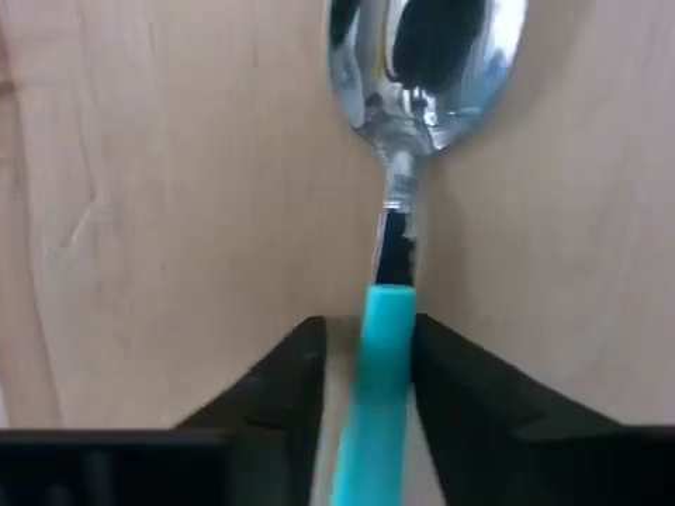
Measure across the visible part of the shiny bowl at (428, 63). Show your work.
Physical size: about 3.5 cm
Opposite edges: (331, 78), (506, 78)
Size in the image = 506 - 331 = 175 px
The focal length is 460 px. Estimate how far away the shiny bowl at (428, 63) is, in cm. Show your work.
Distance from the camera = focal length * physical size / size in the image = 460 * 3.5 / 175 = 9.2 cm
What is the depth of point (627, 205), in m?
0.110
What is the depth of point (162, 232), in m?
0.102
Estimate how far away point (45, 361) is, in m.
0.105
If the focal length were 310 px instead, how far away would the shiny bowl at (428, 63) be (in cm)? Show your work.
Distance from the camera = focal length * physical size / size in the image = 310 * 3.5 / 175 = 6.2 cm
